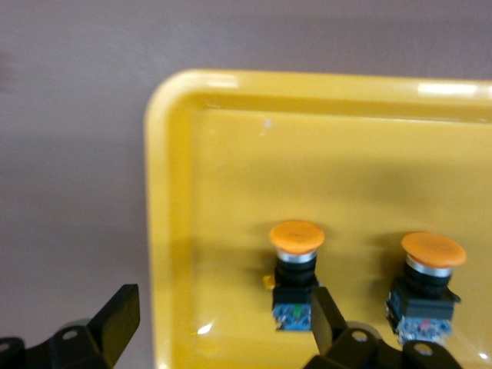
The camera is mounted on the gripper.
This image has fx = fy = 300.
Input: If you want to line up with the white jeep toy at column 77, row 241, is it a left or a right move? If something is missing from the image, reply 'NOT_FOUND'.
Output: NOT_FOUND
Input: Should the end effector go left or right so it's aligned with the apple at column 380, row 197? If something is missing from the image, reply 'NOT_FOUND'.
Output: NOT_FOUND
